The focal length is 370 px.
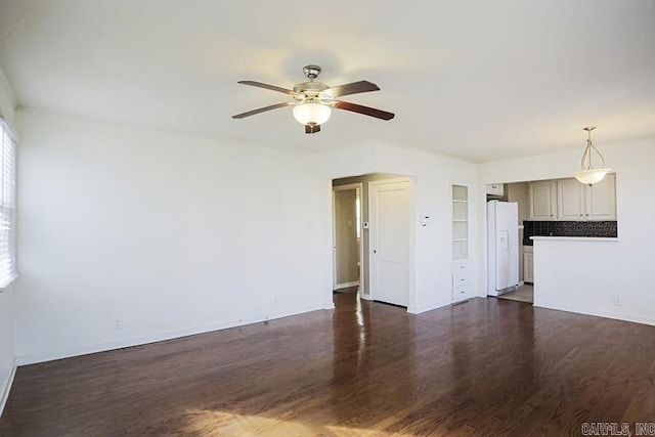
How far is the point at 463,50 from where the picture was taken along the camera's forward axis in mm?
2354

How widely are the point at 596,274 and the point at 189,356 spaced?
559cm

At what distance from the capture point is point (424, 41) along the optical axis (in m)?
2.23

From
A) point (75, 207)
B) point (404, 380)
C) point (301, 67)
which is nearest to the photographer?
point (301, 67)

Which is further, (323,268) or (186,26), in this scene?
(323,268)

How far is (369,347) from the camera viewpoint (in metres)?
4.11

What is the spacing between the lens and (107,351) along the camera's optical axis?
3.99 m

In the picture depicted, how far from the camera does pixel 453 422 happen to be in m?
2.59

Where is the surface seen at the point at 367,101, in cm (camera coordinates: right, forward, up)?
(36, 329, 103)

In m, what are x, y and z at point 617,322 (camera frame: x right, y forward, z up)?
(3.88, 4.99, -1.40)

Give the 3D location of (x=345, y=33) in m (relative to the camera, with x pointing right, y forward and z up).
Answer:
(0.10, 2.13, 1.06)

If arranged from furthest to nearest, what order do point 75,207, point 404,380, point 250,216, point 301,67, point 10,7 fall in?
point 250,216
point 75,207
point 404,380
point 301,67
point 10,7

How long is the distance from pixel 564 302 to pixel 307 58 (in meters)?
5.53

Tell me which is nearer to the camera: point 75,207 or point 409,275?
point 75,207

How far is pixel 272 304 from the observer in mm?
5336

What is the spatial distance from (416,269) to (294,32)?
13.8 ft

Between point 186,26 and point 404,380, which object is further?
point 404,380

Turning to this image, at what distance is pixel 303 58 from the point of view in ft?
8.02

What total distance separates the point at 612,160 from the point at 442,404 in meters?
4.48

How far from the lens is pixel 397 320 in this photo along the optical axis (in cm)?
521

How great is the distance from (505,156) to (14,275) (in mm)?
6426

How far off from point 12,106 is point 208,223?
7.21 feet

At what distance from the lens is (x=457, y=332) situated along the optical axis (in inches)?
184
